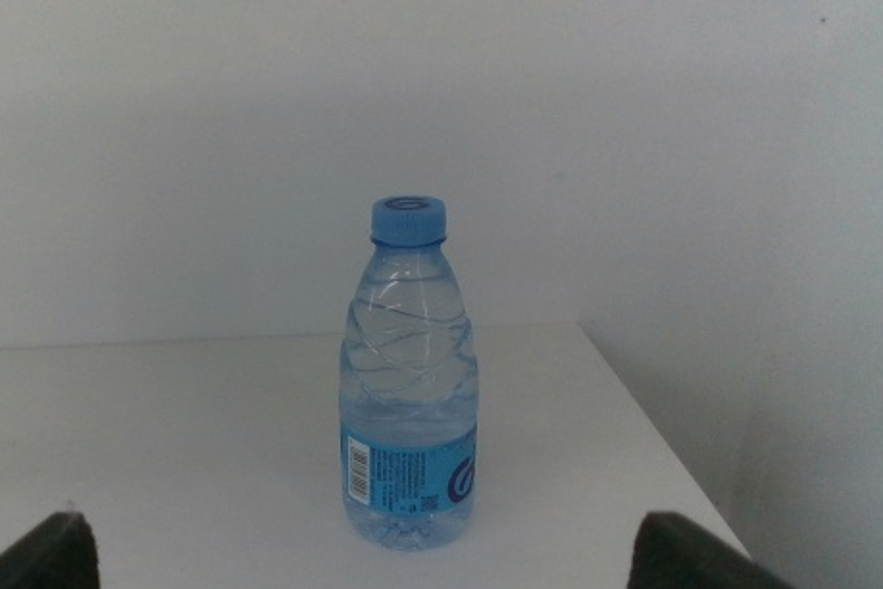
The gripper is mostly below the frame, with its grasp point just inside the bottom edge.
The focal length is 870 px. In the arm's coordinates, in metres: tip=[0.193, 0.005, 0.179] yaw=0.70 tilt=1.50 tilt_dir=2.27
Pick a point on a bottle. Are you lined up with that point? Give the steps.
Bottle: pixel (408, 372)
Where the gripper would land if lowered straight down: below the picture
Error right in the picture ≈ 0.033 m
Error up in the picture ≈ 0.256 m
Picture right, in the arm's axes = (cos(yaw), sin(yaw)) = (cos(0.70), sin(0.70)) = (0.765, 0.644)
Picture up, in the arm's axes = (-sin(yaw), cos(yaw)) = (-0.644, 0.765)
Move = error right × picture right + error up × picture up = 0.033 × (0.765, 0.644) + 0.256 × (-0.644, 0.765) = (-0.140, 0.217) m
Goal = tip + move = (0.193, 0.005) + (-0.140, 0.217) = (0.053, 0.222) m
Distance to move = √((-0.140)² + 0.217²) = 0.258 m
Lined up (within 0.02 m)? 0.258 ≥ 0.02, so no
